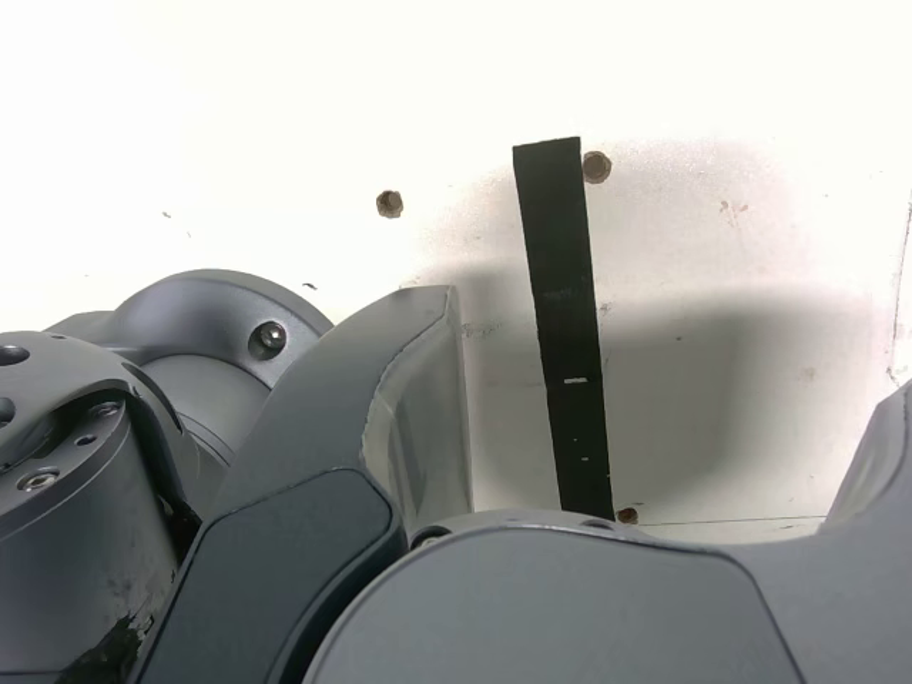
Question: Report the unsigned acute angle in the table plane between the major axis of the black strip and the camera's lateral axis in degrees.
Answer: 79 deg.

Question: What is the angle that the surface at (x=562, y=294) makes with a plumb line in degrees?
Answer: 90 deg.

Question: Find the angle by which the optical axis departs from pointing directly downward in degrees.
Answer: 26 deg.

